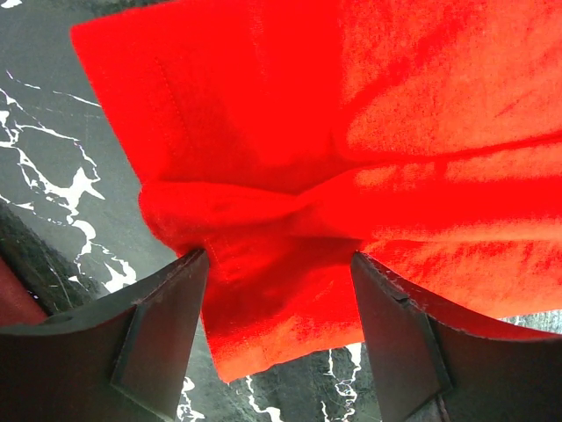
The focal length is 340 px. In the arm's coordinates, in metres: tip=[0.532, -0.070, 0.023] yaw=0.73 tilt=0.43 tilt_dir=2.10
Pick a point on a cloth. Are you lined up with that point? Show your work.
Cloth: pixel (297, 135)
Spot straight below the gripper: (277, 258)
Gap right in the picture ≈ 0.006 m
Gap up in the picture ≈ 0.053 m
Picture right, in the arm's axes = (cos(yaw), sin(yaw)) = (cos(0.73), sin(0.73)) = (0.745, 0.667)
Picture up, in the arm's axes = (-sin(yaw), cos(yaw)) = (-0.667, 0.745)
Move = gap right × picture right + gap up × picture up = 0.006 × (0.745, 0.667) + 0.053 × (-0.667, 0.745) = (-0.031, 0.043) m
New position = tip + move = (0.532, -0.070) + (-0.031, 0.043) = (0.501, -0.027) m
Length of the move = √((-0.031)² + 0.043²) = 0.053 m
Lined up (within 0.02 m)? 0.053 ≥ 0.02, so no
